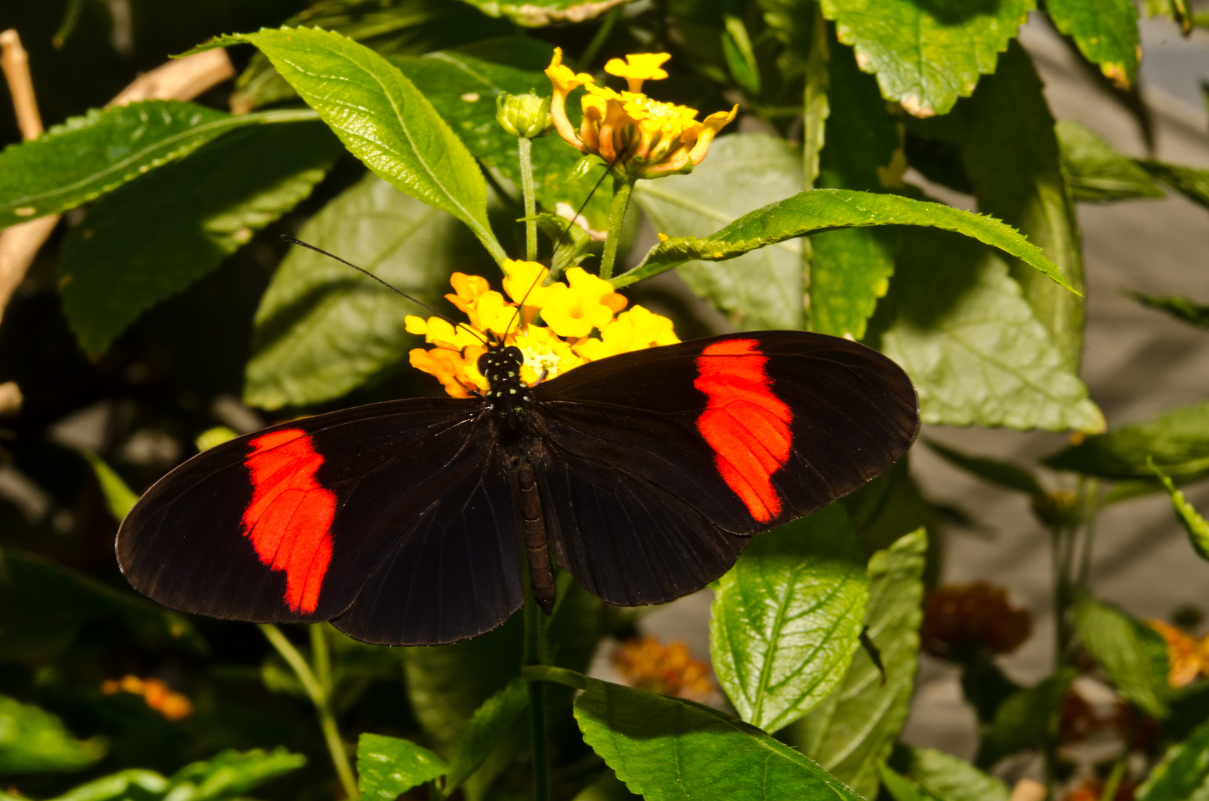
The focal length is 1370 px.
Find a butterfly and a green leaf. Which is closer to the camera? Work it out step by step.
Butterfly: at (521, 488), depth ≈ 13.0 cm
Green leaf: at (823, 220), depth ≈ 10.4 cm
Depths: 10.4 < 13.0
Answer: green leaf
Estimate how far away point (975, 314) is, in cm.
16.1
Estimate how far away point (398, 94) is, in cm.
11.9
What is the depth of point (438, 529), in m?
0.13
